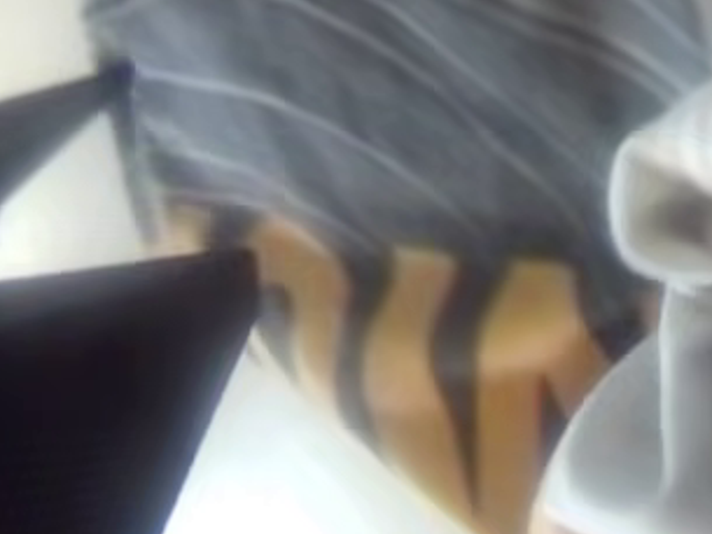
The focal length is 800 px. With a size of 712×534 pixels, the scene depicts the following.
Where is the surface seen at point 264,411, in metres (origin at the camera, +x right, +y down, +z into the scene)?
(-0.037, 0.058, 0.312)

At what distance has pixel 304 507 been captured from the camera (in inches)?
12.55

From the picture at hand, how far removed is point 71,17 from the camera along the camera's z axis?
14.14 inches

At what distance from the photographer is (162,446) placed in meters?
0.090

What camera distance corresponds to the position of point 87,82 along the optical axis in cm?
23.9

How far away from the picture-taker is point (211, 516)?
1.296 feet

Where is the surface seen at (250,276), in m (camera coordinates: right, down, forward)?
(-0.014, 0.002, 0.108)

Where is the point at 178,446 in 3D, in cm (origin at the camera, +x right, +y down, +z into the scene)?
(-2.1, 2.2, 9.3)

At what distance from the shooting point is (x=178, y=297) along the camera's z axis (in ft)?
0.297

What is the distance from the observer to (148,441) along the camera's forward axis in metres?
0.087

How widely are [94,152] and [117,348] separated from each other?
0.316 metres

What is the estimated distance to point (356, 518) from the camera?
29.6 centimetres

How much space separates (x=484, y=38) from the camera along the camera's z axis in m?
0.134
